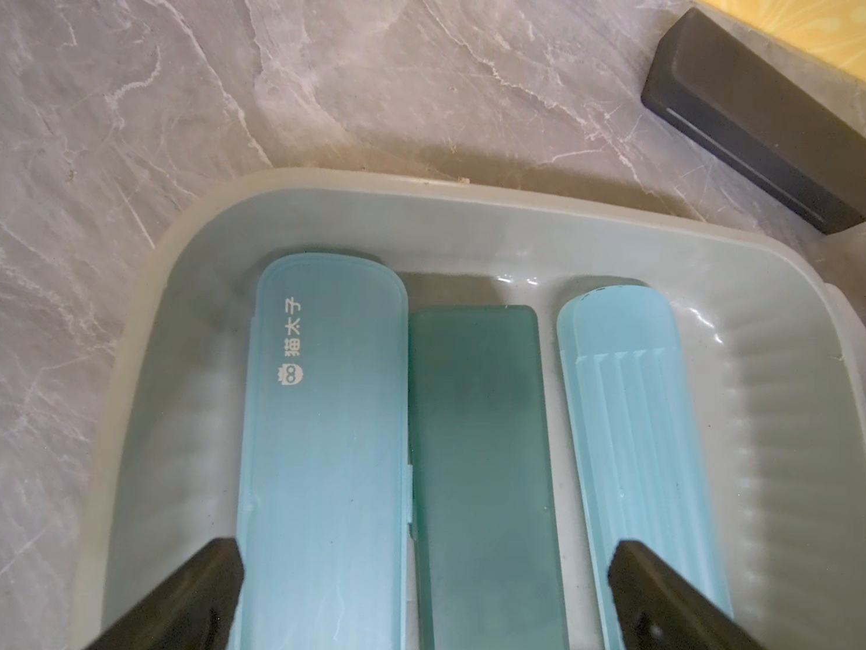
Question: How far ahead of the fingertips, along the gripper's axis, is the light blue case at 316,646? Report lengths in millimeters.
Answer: roughly 32 mm

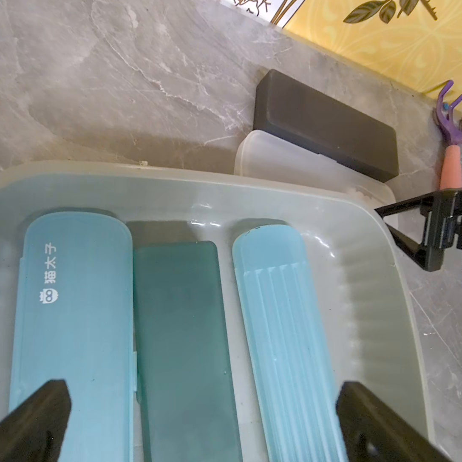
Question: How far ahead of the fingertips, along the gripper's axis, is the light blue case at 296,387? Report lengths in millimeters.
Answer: roughly 102 mm

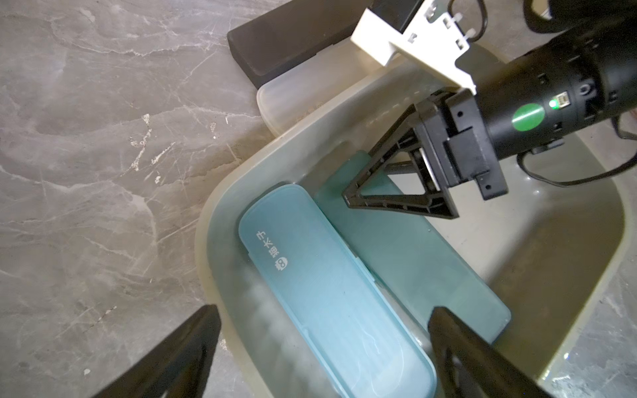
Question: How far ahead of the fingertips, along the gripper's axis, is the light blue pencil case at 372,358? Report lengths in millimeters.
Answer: roughly 44 mm

